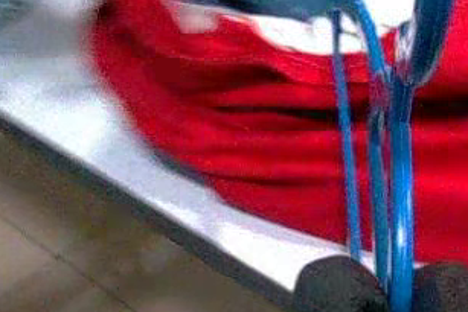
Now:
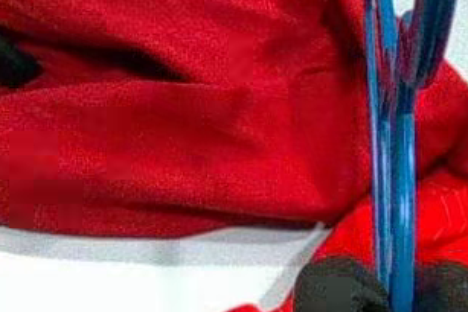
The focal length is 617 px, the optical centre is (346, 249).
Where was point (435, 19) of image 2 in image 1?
on the gripper
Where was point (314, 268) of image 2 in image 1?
on the gripper
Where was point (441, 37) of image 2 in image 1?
on the gripper
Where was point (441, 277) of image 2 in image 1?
on the gripper
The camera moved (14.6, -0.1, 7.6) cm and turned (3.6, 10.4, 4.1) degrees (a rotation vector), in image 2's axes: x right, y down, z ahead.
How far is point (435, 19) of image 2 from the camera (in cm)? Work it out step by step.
Match in image 1: it moves with the camera, so can't triangulate
Depth ≈ 7.2 cm
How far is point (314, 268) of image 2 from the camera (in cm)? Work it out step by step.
Match in image 1: it moves with the camera, so can't triangulate
Depth ≈ 8.5 cm
